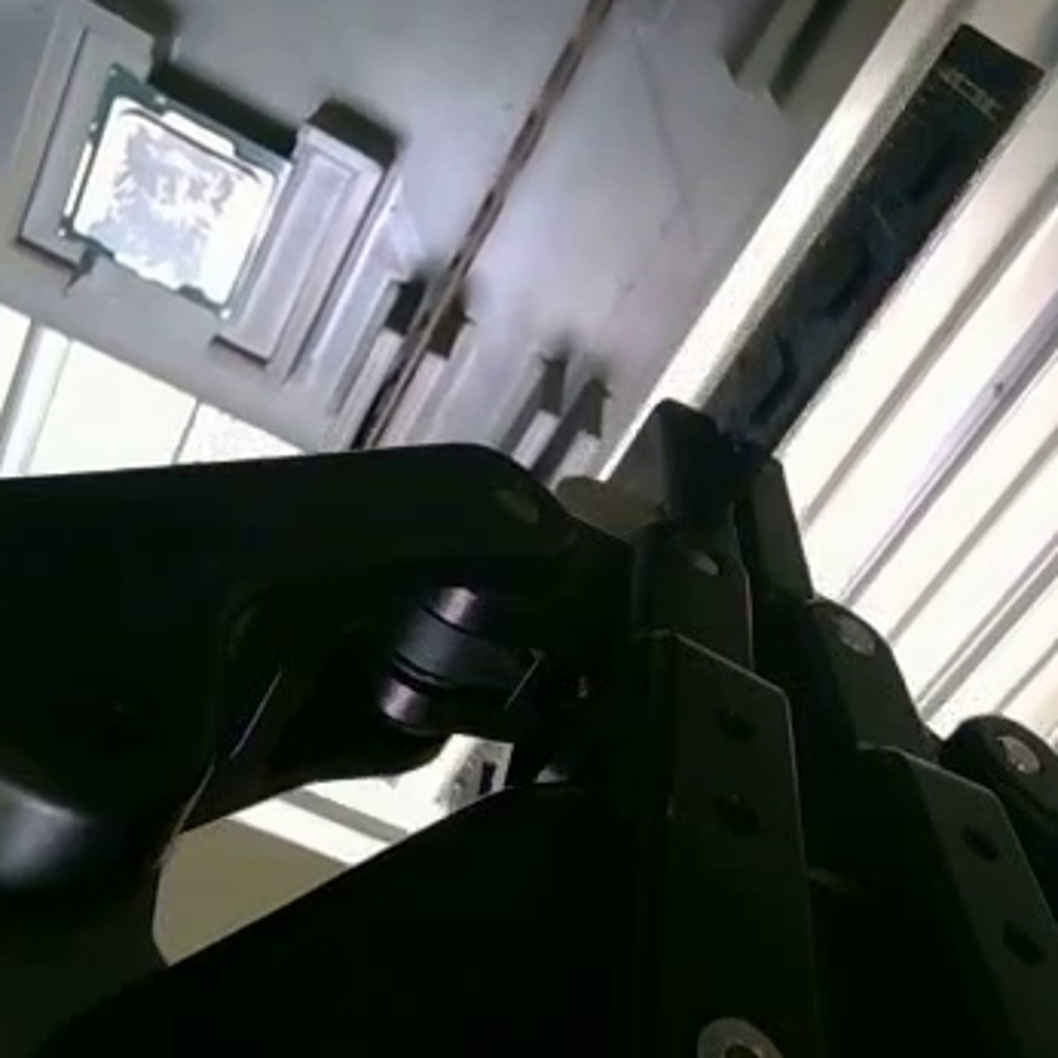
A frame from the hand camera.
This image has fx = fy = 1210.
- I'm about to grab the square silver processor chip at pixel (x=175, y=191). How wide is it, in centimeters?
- About 3.6 cm.
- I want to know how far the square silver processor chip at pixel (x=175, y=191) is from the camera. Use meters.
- About 0.237 m.
